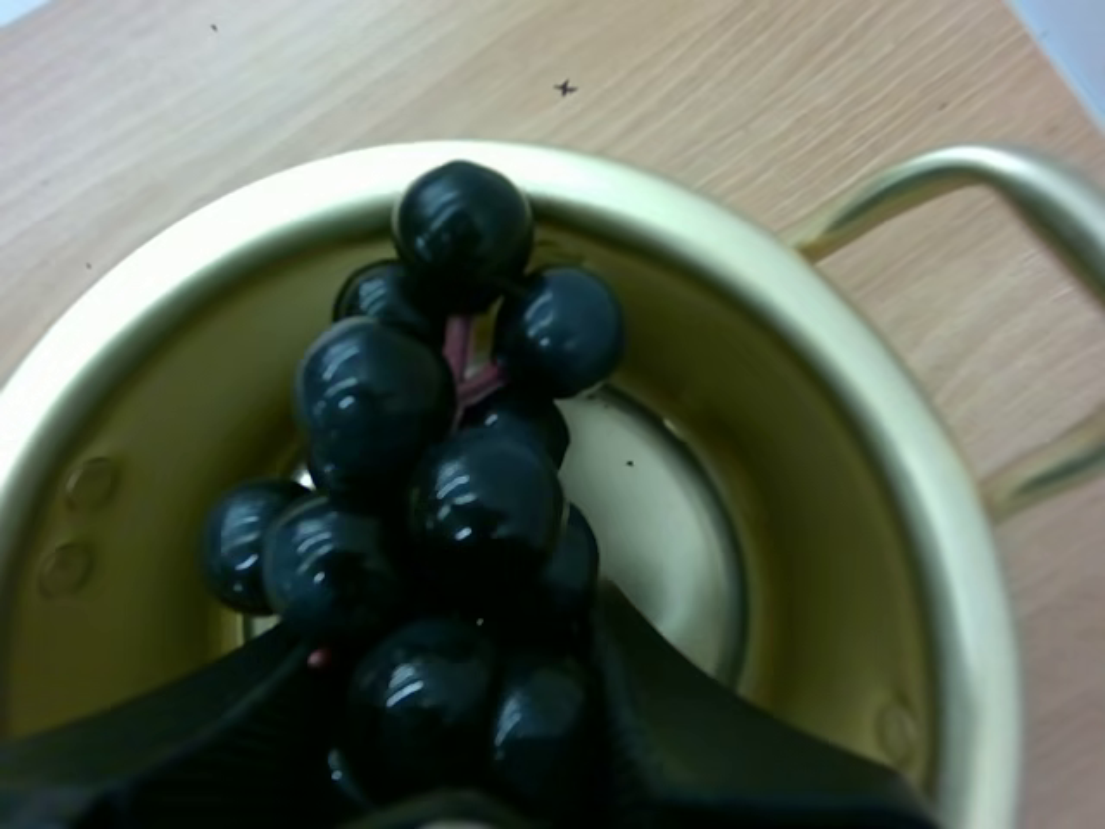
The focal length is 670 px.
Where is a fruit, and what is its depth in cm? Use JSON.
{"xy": [247, 510], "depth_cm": 9.6}
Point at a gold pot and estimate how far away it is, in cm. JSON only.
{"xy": [781, 499], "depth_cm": 13.6}
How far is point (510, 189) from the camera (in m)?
0.10
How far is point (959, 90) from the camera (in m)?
0.18
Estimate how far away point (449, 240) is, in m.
0.09
